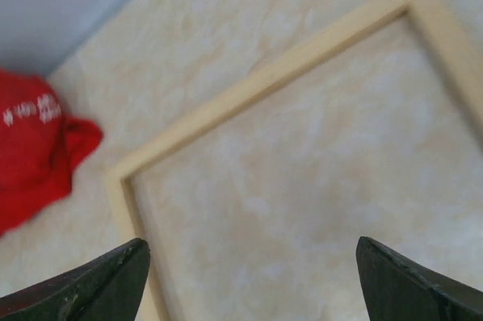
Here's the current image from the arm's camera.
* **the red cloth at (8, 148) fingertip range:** 0.340 metres
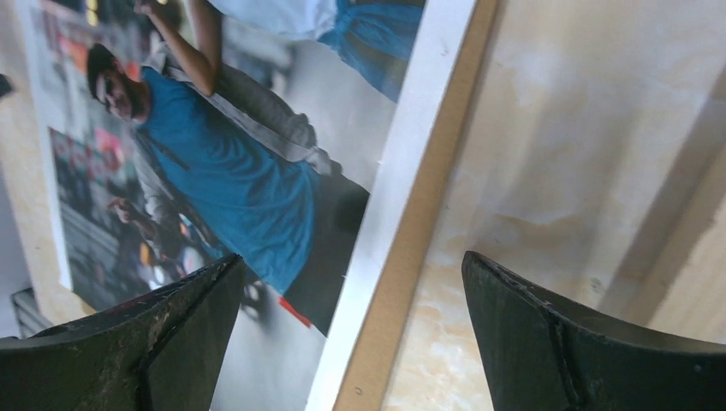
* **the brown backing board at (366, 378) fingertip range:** 0.084 metres
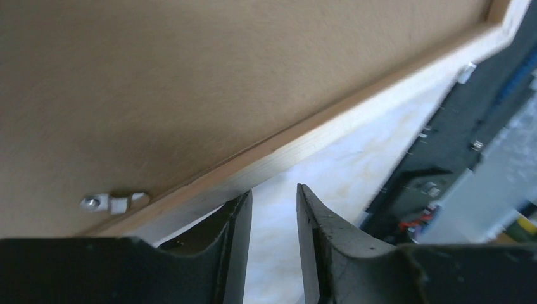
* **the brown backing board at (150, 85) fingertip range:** 0.082 metres
